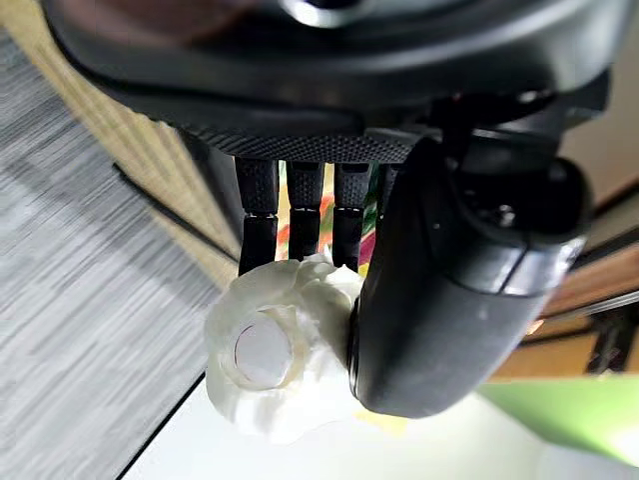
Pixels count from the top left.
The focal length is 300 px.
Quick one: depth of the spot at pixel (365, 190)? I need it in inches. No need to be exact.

6in.

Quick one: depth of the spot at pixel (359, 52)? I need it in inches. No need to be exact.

2in.

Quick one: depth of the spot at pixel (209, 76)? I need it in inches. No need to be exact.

2in.

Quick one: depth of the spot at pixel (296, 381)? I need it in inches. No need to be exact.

3in.

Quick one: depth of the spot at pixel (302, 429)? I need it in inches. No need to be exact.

4in.

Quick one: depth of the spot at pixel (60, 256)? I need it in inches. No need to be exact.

35in.

